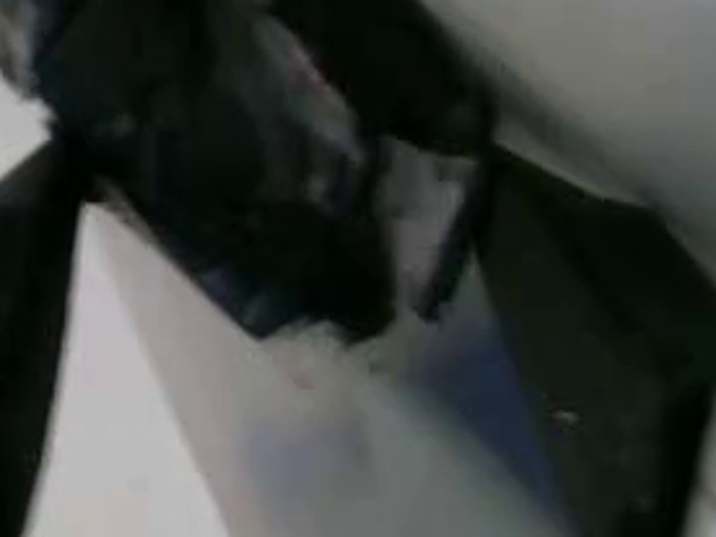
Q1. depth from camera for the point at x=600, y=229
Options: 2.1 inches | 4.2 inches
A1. 4.2 inches

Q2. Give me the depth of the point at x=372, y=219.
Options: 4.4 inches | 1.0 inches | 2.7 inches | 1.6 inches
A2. 4.4 inches

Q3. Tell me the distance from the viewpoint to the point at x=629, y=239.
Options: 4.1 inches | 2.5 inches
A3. 4.1 inches

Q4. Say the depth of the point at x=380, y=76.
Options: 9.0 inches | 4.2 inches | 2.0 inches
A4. 4.2 inches

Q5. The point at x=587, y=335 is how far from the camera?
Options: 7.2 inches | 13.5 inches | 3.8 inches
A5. 3.8 inches

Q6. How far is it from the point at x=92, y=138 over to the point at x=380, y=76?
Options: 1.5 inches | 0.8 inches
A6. 1.5 inches

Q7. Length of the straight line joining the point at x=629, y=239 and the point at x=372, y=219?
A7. 1.2 inches.

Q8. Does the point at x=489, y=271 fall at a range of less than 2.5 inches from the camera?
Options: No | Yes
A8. No

